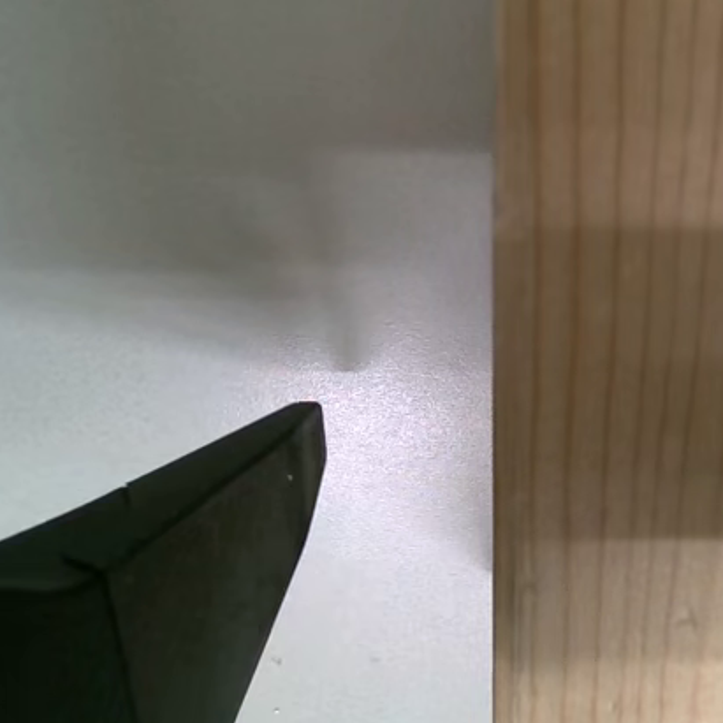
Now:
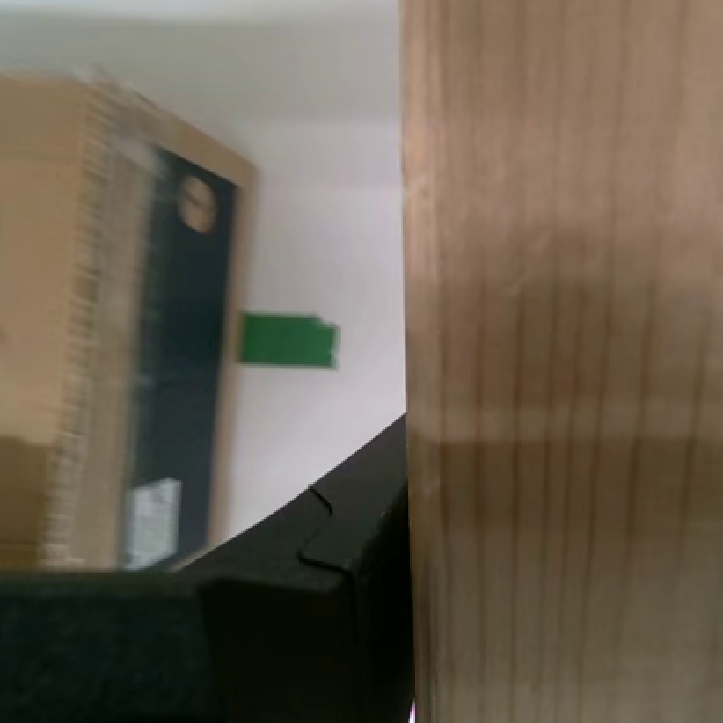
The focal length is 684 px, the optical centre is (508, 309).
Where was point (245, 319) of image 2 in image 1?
out of view
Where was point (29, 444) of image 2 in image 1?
out of view
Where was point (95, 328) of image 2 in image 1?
out of view
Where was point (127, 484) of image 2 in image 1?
out of view
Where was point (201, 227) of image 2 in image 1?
out of view
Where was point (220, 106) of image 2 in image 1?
out of view
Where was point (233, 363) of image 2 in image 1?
out of view
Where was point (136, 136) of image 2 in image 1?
out of view
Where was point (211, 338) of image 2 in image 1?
out of view
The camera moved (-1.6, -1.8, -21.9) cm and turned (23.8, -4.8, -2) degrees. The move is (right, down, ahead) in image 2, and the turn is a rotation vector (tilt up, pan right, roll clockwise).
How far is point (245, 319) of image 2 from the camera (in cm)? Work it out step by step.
In image 1: out of view, so can't triangulate
Depth by eye ≈ 34.0 cm
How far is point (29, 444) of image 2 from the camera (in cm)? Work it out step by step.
In image 1: out of view, so can't triangulate
Depth by eye ≈ 33.8 cm
